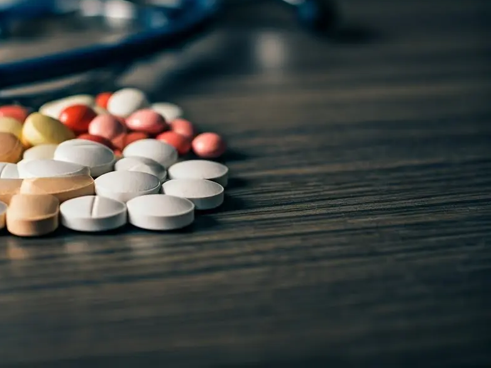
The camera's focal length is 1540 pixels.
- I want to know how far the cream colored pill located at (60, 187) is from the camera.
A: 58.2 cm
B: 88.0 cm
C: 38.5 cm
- C: 38.5 cm
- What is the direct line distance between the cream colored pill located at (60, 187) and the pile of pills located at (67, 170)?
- 1.0 cm
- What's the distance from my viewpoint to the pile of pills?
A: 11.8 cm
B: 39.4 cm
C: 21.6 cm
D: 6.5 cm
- B: 39.4 cm
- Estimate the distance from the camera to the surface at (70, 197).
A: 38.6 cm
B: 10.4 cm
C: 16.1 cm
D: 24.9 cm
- A: 38.6 cm
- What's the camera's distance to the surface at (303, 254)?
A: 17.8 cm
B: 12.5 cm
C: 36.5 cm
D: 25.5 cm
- C: 36.5 cm
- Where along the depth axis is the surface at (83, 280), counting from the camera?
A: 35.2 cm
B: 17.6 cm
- A: 35.2 cm
